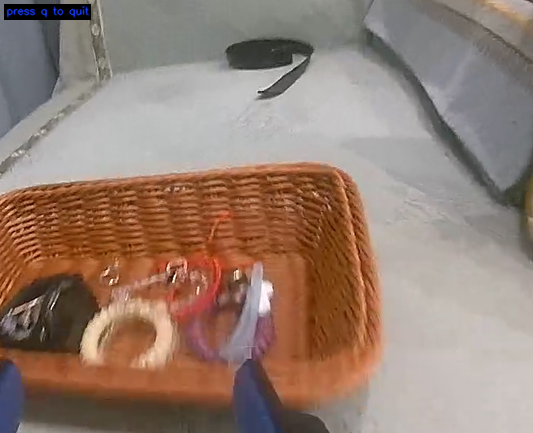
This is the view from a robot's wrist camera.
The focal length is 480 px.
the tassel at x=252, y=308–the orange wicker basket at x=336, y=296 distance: 49mm.
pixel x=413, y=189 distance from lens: 458mm.
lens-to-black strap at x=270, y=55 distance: 944mm.
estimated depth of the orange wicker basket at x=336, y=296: 267mm.
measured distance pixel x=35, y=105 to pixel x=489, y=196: 992mm.
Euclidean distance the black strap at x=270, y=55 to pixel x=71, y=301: 791mm.
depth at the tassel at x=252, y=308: 273mm.
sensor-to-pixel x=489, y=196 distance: 452mm.
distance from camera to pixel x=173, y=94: 809mm.
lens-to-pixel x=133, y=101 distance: 805mm.
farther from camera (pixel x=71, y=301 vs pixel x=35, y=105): Pixel x=35, y=105.
